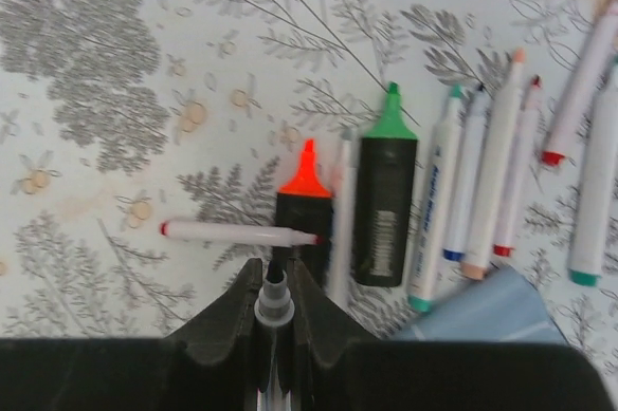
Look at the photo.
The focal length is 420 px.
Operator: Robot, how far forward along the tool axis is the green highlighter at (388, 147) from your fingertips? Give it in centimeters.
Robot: 6.8 centimeters
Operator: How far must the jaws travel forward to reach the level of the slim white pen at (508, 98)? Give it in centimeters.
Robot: 8.7 centimeters
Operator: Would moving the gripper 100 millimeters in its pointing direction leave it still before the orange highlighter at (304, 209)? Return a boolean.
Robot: false
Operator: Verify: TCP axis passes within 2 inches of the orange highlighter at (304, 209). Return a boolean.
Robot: true
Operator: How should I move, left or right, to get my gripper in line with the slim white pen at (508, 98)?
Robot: right
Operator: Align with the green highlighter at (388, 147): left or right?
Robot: right
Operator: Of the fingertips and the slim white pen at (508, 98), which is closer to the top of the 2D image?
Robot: the slim white pen at (508, 98)
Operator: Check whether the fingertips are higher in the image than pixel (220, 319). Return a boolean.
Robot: true
